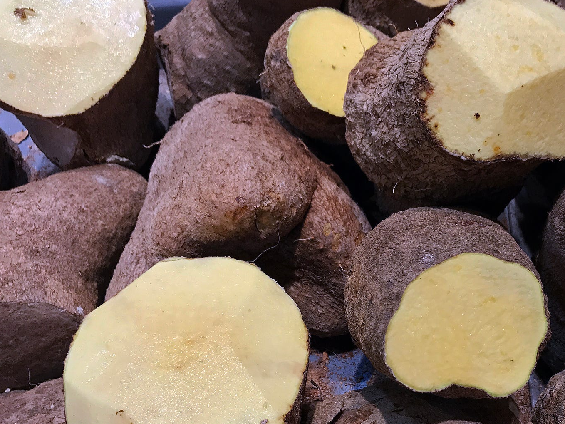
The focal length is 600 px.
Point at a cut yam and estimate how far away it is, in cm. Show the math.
Pixel: (446, 304)
Endpoints: (359, 247), (535, 362)
Span in pixels = √((535 − 359)² + (362 − 247)²) = 210 px
True span ≈ 10.0 cm
Depth = focal length × true span ÷ span in pixels = 600 × 10.0 ÷ 210 = 28.6 cm
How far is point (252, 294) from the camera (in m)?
0.300
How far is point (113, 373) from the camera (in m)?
0.281
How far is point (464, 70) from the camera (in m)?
0.291
